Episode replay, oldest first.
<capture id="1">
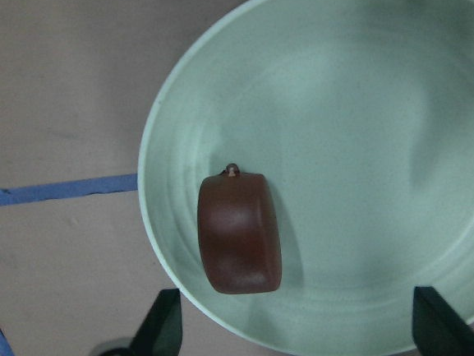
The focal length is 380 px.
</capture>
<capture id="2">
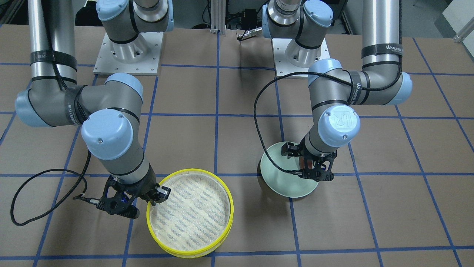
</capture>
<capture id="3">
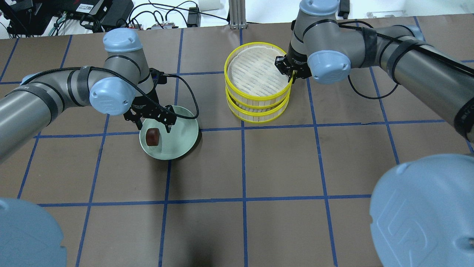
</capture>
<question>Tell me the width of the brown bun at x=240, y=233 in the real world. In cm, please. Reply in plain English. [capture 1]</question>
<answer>Edge to edge, the brown bun at x=240, y=233 spans 3.7cm.</answer>
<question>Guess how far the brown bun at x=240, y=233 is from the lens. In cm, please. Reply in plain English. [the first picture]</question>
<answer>From where the picture was taken, the brown bun at x=240, y=233 is about 16.9cm away.</answer>
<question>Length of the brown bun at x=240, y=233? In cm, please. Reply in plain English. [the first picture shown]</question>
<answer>Tip to tip, the brown bun at x=240, y=233 measures about 6.3cm.</answer>
